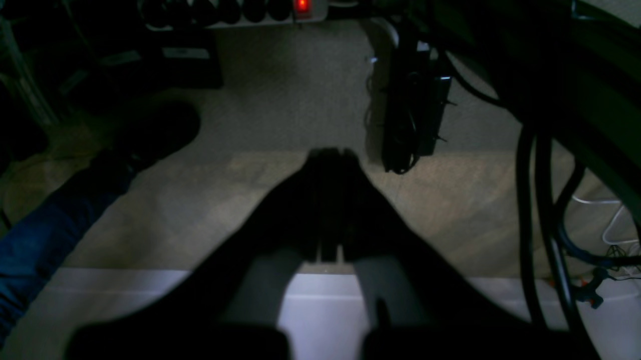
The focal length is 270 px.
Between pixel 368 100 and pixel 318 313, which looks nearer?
pixel 368 100

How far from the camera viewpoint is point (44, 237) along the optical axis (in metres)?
0.499

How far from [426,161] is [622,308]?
118.7cm

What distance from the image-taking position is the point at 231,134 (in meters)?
0.662

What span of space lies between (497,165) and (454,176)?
10.5 cm

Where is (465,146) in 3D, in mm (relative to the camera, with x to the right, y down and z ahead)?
(344, -89, 669)

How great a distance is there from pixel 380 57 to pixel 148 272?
1120mm

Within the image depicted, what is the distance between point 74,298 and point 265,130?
99.3cm

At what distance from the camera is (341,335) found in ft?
3.158

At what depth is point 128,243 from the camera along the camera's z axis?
98.3 centimetres

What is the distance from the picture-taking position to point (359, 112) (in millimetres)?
613

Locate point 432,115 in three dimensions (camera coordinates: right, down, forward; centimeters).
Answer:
(22.1, -14.0, 56.4)

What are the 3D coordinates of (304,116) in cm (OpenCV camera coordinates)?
(-5.0, -15.2, 62.3)

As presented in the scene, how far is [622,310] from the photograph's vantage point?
1.086 m

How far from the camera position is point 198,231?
3.016ft

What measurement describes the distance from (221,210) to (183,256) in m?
0.336

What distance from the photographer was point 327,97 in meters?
0.593

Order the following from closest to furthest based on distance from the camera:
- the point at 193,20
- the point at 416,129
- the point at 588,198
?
the point at 193,20 → the point at 416,129 → the point at 588,198

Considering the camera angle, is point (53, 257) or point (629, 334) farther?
point (629, 334)

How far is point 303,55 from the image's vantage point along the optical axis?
0.537 metres

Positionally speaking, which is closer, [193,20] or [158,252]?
[193,20]

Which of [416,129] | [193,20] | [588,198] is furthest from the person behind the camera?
[588,198]

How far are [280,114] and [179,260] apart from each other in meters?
0.769
